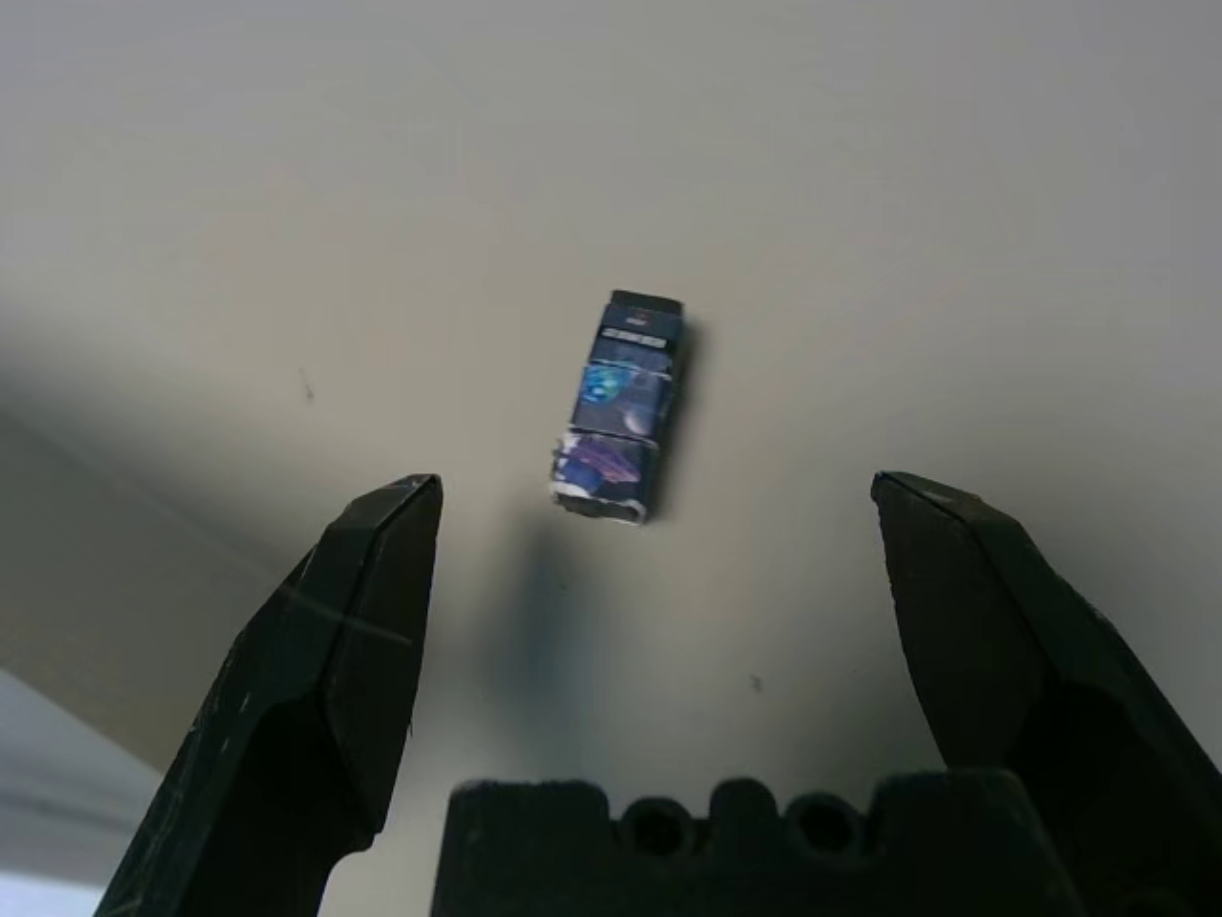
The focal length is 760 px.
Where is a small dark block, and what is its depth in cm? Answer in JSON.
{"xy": [621, 402], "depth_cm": 14.2}
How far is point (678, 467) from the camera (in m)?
0.153
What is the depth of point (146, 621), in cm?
15.1
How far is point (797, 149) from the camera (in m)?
0.177
